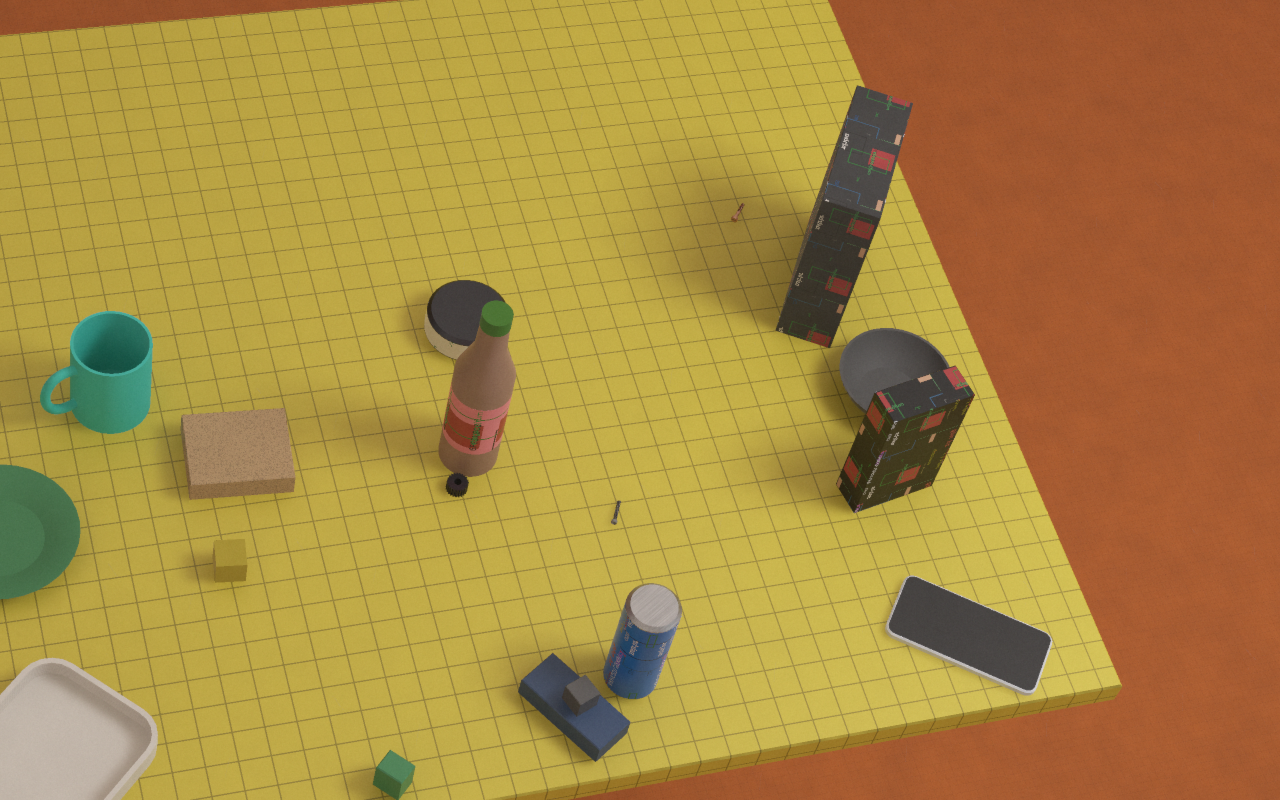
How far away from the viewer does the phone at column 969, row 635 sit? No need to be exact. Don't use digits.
two hundred sixty centimetres
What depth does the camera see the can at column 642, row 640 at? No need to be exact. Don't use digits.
two hundred forty-one centimetres
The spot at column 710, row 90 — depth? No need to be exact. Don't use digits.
two hundred ninety-eight centimetres
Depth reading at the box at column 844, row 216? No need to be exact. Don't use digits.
two hundred sixty-three centimetres
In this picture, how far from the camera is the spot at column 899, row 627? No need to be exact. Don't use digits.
two hundred sixty centimetres
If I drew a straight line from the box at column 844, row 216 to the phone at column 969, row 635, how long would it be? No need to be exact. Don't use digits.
forty-three centimetres
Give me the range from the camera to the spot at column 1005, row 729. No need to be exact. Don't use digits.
three hundred fifty-four centimetres
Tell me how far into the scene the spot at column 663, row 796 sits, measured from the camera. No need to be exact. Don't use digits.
three hundred forty centimetres
